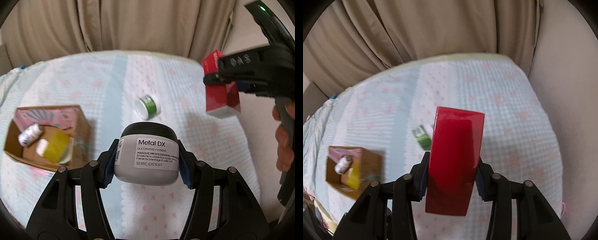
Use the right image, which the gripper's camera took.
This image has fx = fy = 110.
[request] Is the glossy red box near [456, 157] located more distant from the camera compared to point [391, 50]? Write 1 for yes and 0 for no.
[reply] 0
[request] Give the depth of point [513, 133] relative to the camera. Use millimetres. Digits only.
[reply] 297
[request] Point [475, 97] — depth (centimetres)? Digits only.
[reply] 37.6
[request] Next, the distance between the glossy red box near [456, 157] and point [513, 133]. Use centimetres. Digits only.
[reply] 27.3
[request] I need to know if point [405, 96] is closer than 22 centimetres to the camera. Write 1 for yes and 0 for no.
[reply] 0
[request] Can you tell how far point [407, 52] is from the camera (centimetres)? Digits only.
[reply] 58.0
